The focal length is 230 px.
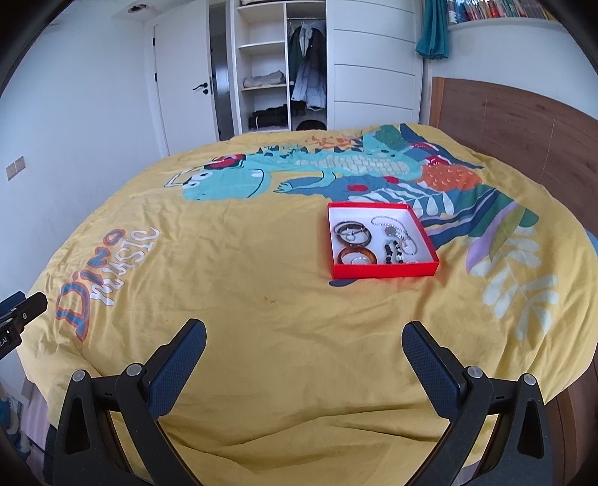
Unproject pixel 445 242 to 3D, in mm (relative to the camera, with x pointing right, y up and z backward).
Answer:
(310, 28, -441)

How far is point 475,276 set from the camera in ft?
1.181

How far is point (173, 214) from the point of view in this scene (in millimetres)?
598

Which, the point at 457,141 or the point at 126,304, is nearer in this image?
the point at 126,304

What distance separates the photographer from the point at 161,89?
1.557 metres

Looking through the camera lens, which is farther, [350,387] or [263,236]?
[263,236]

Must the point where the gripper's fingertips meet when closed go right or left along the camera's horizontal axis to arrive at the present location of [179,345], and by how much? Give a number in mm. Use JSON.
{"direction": "left", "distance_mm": 52}

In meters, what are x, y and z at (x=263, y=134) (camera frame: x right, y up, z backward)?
(-0.237, 0.700, -1.196)

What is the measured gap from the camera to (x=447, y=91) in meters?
0.947

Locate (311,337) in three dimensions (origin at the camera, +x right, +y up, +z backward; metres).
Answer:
(0.010, -0.116, -0.311)

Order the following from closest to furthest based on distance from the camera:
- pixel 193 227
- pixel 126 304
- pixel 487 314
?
pixel 487 314, pixel 126 304, pixel 193 227

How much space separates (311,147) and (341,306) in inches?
33.84

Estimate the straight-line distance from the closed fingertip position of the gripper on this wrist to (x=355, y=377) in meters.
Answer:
0.189

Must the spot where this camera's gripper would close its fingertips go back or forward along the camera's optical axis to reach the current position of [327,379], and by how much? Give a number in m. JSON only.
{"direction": "forward", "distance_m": 0.133}

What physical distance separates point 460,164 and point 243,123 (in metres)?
1.502

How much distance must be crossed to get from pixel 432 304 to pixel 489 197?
399 mm

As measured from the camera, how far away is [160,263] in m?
0.441

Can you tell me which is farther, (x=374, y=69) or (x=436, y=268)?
(x=374, y=69)

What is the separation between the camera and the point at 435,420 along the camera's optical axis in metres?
0.196

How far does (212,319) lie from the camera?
335mm

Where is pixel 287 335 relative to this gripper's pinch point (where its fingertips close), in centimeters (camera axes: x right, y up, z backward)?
(-2.5, -7.7, -18.6)

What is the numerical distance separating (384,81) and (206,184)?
1.464m

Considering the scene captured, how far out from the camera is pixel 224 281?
400 mm

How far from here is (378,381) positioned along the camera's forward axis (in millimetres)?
252

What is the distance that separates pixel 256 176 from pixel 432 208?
573 mm

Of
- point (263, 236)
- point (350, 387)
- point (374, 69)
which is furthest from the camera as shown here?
point (374, 69)

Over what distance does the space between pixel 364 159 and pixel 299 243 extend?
563 millimetres
